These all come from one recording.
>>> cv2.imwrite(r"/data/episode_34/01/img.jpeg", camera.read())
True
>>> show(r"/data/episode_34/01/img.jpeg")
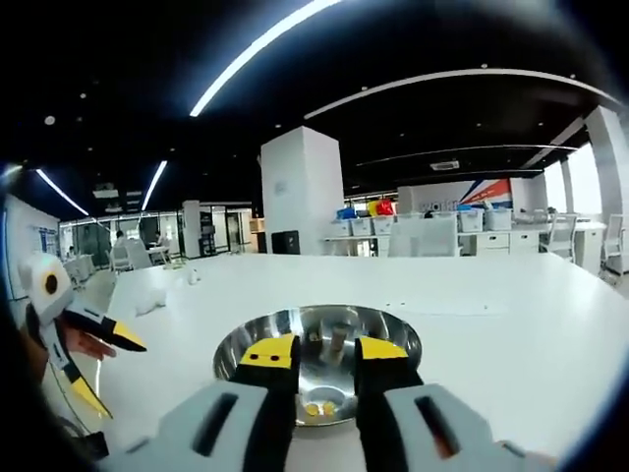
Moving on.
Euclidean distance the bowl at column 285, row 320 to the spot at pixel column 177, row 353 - 9.6 in.
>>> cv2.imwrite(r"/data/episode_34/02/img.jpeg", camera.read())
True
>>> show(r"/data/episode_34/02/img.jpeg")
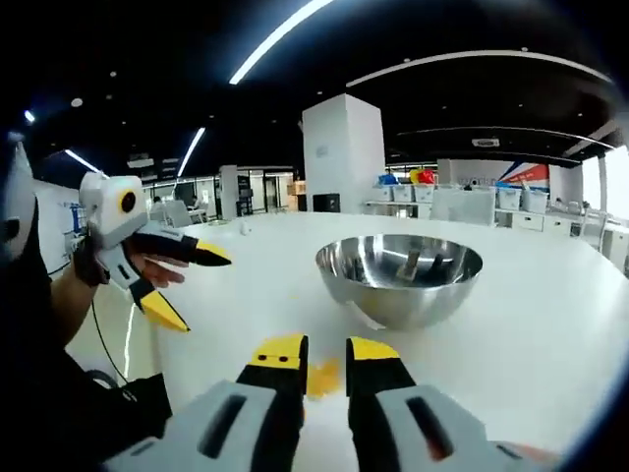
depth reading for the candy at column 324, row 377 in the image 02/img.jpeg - 6.4 in.
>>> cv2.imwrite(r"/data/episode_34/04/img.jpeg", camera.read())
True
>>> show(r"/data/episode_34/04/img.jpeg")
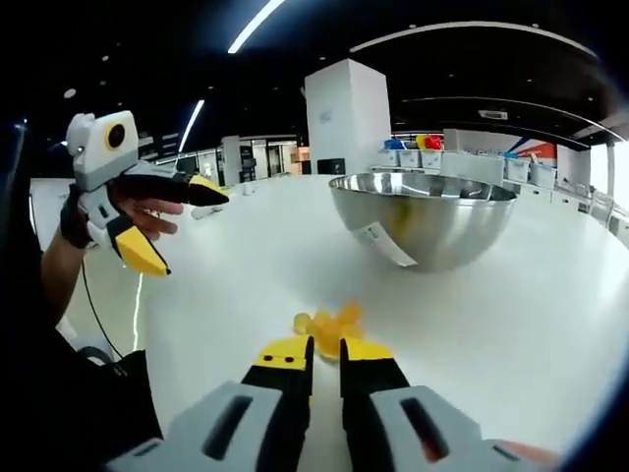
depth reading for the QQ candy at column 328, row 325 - 5.1 in.
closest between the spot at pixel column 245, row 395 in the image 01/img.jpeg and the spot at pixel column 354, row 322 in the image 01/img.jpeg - The spot at pixel column 245, row 395 in the image 01/img.jpeg.
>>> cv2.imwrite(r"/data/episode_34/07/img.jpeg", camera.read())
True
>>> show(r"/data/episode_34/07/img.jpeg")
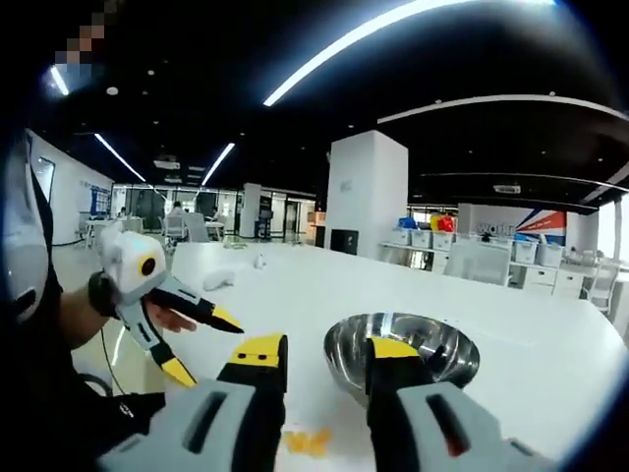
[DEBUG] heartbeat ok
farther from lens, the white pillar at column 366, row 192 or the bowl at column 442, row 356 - The white pillar.
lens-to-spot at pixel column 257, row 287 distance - 25.6 in.
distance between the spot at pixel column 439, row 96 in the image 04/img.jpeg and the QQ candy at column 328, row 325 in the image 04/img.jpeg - 218.5 in.
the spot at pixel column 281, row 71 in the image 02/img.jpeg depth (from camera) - 85.1 in.
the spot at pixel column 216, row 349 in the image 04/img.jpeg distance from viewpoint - 4.6 in.
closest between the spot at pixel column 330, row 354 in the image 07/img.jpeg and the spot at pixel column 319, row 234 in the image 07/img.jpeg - The spot at pixel column 330, row 354 in the image 07/img.jpeg.
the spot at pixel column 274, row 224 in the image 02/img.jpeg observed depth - 45.1 in.
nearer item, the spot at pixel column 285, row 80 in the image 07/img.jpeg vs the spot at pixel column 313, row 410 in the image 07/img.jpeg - The spot at pixel column 313, row 410 in the image 07/img.jpeg.
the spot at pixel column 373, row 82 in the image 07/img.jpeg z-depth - 78.4 in.
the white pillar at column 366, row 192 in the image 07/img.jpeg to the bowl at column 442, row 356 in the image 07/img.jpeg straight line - 115.2 in.
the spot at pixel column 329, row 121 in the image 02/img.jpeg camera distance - 116.4 in.
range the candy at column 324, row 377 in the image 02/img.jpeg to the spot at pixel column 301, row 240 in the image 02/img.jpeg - 23.4 in.
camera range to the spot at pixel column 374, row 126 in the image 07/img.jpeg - 119.6 in.
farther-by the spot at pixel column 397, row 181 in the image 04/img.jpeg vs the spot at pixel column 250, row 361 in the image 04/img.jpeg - 5.9 in.
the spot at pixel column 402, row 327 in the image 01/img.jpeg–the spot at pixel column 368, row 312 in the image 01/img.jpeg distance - 2.3 in.
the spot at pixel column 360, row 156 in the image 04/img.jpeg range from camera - 106.7 in.
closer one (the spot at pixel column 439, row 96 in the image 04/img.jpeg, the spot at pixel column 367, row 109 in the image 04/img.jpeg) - The spot at pixel column 367, row 109 in the image 04/img.jpeg.
